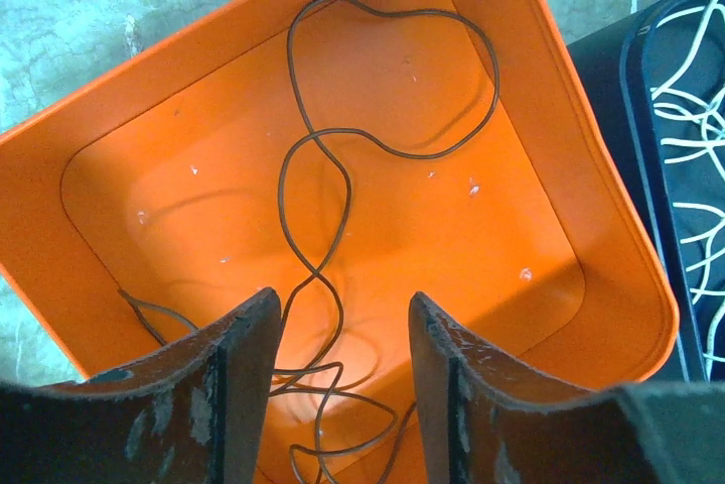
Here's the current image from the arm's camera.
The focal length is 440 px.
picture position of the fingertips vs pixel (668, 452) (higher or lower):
higher
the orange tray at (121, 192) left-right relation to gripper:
left
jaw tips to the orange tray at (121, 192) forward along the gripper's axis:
4.6 cm
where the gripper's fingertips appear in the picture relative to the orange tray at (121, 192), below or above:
below
